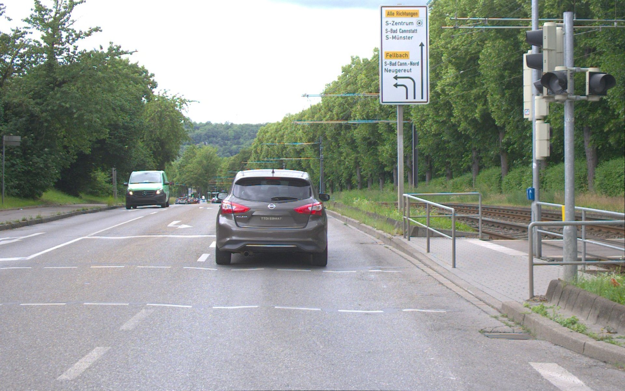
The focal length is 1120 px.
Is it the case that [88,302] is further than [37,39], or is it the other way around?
[37,39]

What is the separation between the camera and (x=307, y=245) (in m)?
16.6

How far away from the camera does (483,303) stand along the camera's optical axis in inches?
533

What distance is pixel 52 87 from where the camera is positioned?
168 ft

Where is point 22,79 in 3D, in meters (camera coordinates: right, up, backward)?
(-13.98, 5.43, -54.24)

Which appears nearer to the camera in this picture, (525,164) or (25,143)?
(25,143)

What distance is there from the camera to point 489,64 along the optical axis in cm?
6210

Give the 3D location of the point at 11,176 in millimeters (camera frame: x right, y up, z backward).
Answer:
(-12828, 635, -47865)

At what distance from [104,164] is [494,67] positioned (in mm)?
27216

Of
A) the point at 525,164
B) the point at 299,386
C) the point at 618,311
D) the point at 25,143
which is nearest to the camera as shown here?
the point at 299,386

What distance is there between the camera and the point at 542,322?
36.5 ft

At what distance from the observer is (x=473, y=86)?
62358 millimetres

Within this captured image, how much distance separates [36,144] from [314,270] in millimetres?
36107

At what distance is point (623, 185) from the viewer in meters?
43.9

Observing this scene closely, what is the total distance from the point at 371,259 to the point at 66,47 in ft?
116

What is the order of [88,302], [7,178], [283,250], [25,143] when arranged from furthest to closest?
[7,178] → [25,143] → [283,250] → [88,302]

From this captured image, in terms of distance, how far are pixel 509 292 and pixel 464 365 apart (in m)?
5.47

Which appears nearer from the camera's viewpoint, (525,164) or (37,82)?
(37,82)

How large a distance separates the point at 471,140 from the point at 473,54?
1190 centimetres

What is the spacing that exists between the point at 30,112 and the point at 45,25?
429cm

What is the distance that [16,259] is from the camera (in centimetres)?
1868

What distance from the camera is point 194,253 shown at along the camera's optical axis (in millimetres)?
19517

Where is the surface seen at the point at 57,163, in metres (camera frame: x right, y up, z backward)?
(-11.51, 1.29, -50.83)
